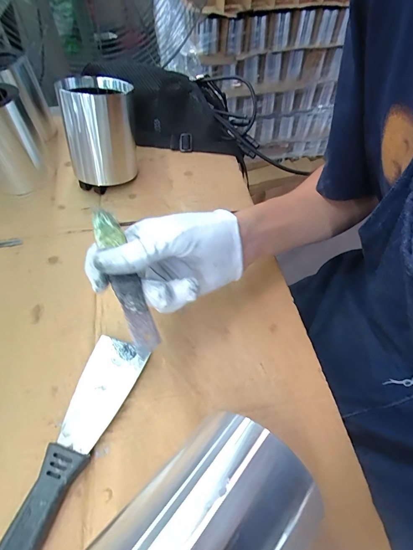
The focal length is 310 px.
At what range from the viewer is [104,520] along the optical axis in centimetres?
21.4

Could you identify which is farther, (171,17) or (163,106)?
(171,17)

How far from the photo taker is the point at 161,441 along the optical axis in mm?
244

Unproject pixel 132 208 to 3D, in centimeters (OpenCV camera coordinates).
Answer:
(-9.9, -9.0, 41.8)

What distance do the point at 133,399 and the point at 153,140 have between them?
16.15 inches

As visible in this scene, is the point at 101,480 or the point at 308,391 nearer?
the point at 101,480

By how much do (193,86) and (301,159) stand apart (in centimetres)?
143.8

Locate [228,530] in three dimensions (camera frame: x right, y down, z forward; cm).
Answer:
(1.1, 12.4, 15.1)

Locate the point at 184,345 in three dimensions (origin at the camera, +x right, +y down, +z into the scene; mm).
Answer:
(-21, 67, 293)

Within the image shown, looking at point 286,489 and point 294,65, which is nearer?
point 286,489

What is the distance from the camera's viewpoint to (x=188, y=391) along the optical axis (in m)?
0.268

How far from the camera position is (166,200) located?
43.0cm

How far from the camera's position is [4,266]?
0.356 m

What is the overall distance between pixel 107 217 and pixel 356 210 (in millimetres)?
287

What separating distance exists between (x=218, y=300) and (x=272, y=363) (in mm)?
79

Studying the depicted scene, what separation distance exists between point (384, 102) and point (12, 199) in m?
0.446

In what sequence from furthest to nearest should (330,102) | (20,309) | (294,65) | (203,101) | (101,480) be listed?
(330,102), (294,65), (203,101), (20,309), (101,480)

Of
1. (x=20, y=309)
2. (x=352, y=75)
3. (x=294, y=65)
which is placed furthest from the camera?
(x=294, y=65)

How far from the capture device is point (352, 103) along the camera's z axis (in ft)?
0.931

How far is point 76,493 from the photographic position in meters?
0.224

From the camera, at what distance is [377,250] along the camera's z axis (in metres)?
0.288

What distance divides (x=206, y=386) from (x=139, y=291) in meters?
0.111

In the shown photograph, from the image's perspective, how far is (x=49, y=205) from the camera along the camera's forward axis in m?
0.416
